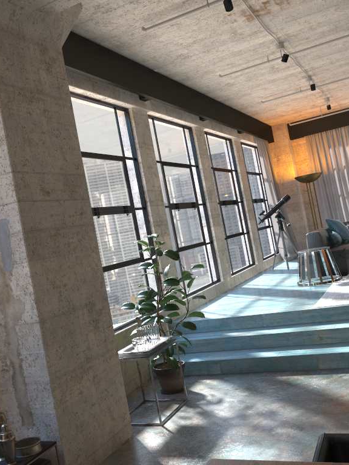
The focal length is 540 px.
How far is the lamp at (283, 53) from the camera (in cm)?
687.8
